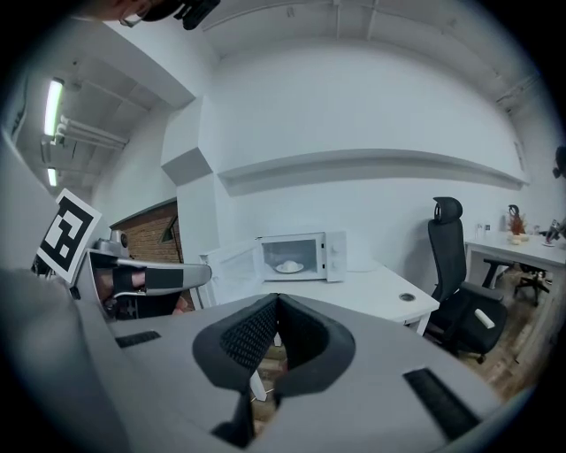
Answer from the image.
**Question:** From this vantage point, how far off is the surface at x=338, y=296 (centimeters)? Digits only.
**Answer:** 47.5

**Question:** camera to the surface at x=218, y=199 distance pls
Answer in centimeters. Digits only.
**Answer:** 84.9

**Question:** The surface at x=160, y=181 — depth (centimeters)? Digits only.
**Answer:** 100.8

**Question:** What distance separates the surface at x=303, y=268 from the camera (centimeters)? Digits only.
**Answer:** 70.6

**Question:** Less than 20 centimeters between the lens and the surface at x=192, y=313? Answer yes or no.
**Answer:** Yes.

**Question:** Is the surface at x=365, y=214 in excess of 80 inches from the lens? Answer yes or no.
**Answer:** No.

